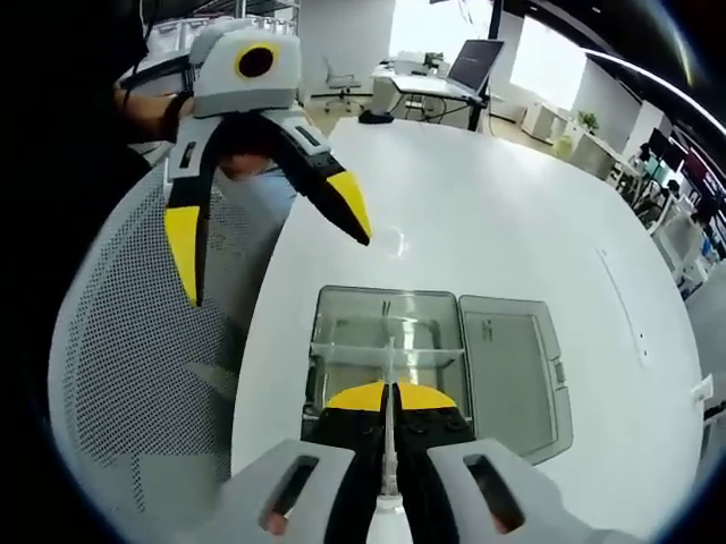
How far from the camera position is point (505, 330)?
0.205 m

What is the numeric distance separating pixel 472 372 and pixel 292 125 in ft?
0.782

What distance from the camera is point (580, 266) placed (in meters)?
0.308

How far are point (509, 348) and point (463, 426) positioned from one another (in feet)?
0.528

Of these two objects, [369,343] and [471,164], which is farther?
[471,164]

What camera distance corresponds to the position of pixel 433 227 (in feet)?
1.050

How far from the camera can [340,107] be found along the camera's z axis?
10.124ft

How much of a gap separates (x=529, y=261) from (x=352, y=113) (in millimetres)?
3480

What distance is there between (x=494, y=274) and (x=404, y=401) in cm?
23.6

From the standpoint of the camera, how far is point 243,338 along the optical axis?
0.744 ft

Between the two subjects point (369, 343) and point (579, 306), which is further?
point (579, 306)

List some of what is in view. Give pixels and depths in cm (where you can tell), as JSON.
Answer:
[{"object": "counter", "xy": [499, 227], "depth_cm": 33.7}, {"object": "divider", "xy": [389, 368]}, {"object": "mesh chair", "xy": [136, 385]}]

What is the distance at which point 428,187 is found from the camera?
0.380 m

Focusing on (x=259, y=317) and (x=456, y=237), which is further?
(x=456, y=237)

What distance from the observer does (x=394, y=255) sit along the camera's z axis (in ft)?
0.930

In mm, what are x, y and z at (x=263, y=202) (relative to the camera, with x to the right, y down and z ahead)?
(-157, -96, 279)

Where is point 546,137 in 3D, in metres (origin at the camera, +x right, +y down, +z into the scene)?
(2.988, -2.497, 3.054)

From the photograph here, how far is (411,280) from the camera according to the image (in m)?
0.264
